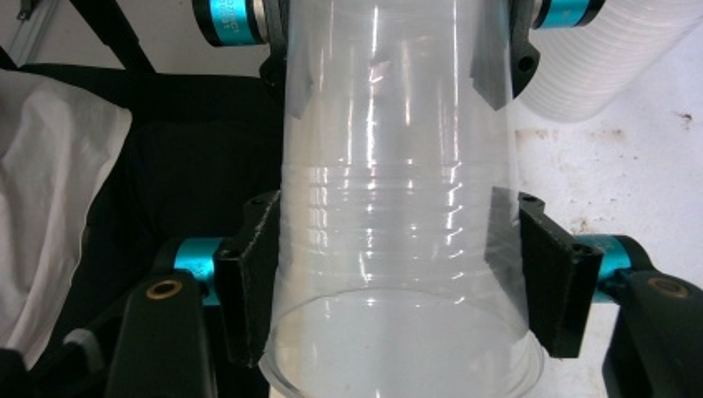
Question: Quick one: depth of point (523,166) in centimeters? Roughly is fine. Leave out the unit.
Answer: 24

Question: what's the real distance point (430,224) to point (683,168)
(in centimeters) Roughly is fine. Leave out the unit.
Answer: 26

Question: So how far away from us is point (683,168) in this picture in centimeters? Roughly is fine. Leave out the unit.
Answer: 23

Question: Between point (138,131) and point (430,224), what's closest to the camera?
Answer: point (430,224)

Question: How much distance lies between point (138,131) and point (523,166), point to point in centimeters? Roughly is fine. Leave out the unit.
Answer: 39

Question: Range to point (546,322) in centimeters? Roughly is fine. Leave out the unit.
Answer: 7

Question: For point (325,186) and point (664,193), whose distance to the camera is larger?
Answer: point (664,193)

